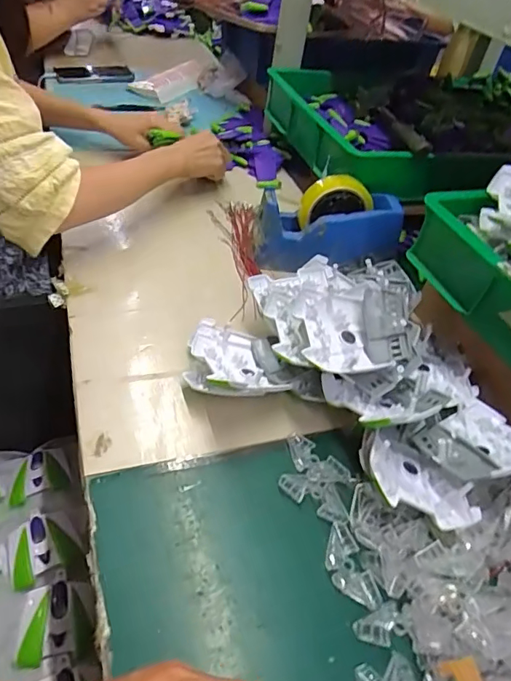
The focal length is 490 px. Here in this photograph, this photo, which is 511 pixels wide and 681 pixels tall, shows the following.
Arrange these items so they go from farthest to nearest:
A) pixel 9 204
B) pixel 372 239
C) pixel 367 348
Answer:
pixel 372 239 → pixel 9 204 → pixel 367 348

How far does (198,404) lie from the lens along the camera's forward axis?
1.653 ft

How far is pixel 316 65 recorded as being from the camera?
0.91 meters

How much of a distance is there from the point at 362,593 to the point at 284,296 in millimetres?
300

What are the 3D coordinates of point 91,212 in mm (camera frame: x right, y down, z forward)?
(-205, -161, 614)

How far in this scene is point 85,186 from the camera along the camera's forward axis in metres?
0.59

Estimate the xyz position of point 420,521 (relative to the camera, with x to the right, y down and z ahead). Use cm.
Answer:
(14.0, 15.4, 41.7)

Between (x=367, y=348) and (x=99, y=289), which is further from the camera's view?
(x=99, y=289)

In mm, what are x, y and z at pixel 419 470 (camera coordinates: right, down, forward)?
(151, 120, 452)

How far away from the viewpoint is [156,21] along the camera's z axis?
1435 mm

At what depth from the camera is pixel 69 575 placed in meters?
0.67

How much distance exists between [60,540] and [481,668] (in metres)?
0.56

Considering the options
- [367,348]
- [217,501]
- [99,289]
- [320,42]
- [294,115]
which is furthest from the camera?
[320,42]

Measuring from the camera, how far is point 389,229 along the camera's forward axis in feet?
2.23

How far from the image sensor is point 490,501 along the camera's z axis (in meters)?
0.44

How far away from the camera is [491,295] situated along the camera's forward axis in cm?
47.7

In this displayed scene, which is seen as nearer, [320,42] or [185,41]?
[320,42]

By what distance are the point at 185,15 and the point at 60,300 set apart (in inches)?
49.21

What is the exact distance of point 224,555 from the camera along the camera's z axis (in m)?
0.40

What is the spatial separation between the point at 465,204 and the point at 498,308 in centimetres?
13.2

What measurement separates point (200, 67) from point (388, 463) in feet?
3.54

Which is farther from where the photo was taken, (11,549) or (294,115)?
(294,115)

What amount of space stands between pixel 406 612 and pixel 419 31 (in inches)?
44.69
